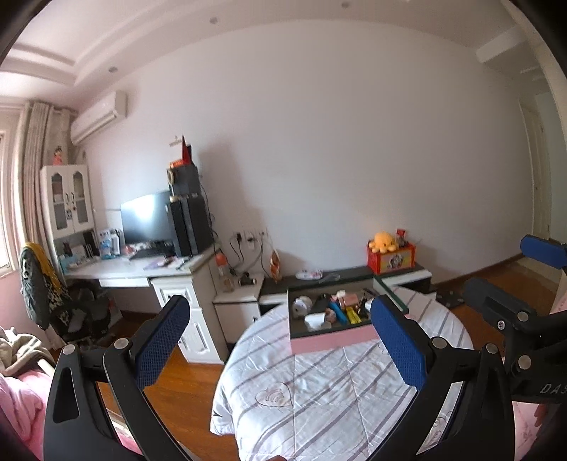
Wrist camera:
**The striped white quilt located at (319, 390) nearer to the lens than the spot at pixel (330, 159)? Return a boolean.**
true

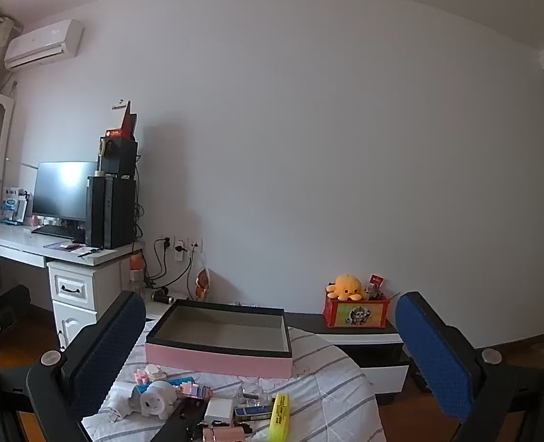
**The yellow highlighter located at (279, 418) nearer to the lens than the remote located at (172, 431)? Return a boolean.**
false

